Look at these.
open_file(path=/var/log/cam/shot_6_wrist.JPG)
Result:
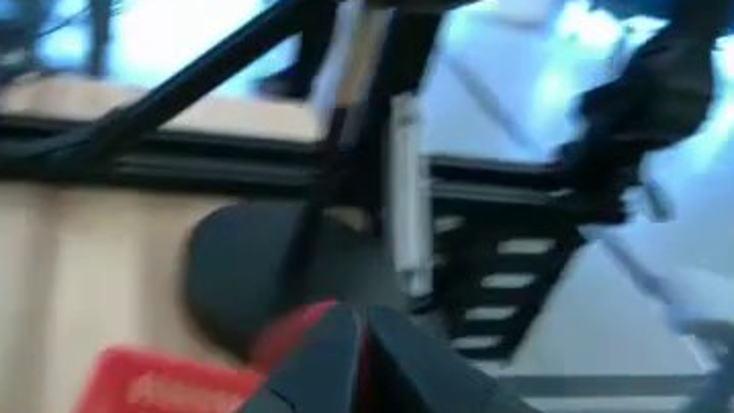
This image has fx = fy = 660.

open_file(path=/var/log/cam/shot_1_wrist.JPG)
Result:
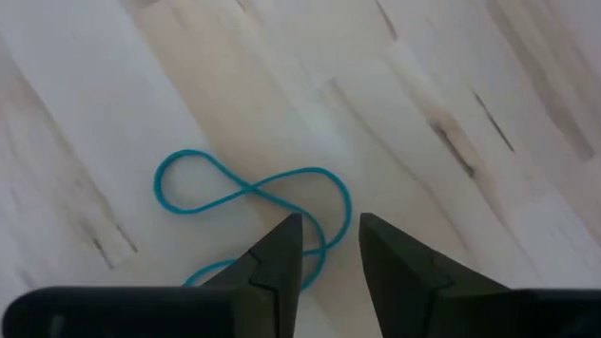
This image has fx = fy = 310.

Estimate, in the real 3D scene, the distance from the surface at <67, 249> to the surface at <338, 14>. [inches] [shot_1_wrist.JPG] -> 5.5 inches.
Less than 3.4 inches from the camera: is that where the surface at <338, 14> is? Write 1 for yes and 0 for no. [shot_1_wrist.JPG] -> 0
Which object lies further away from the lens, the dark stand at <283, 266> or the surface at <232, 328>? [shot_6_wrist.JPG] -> The dark stand at <283, 266>.
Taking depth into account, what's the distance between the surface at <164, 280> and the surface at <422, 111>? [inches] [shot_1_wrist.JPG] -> 4.8 inches.
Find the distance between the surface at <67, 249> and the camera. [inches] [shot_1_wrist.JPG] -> 4.5 inches.
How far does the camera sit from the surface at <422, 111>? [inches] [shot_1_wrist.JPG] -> 5.0 inches.
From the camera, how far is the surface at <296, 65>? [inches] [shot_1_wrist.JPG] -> 4.9 inches.
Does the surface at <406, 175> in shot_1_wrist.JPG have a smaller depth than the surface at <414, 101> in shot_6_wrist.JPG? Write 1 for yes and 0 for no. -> 1
